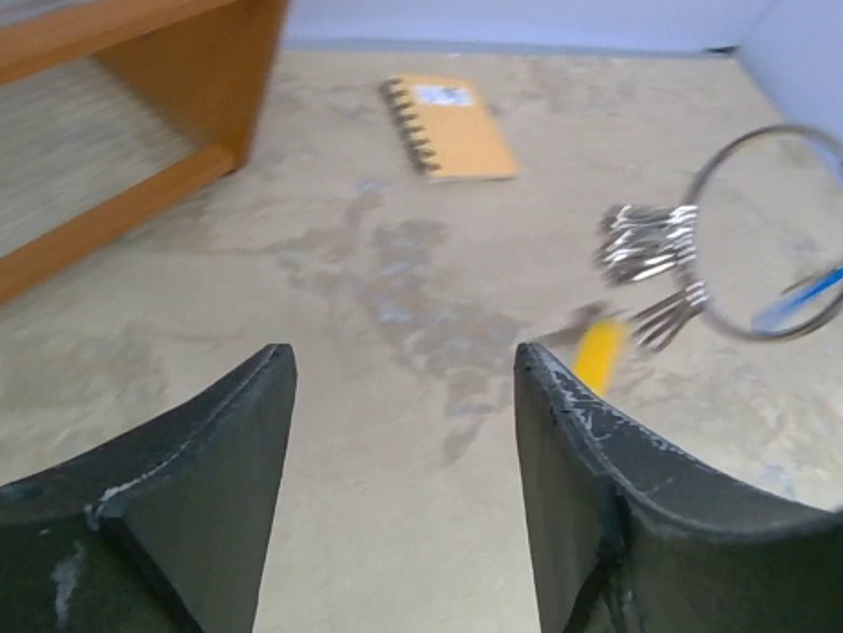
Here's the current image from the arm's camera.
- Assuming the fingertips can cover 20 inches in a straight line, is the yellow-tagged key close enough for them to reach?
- Yes.
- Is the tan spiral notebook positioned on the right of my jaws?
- Yes.
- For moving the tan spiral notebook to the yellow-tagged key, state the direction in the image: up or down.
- Down.
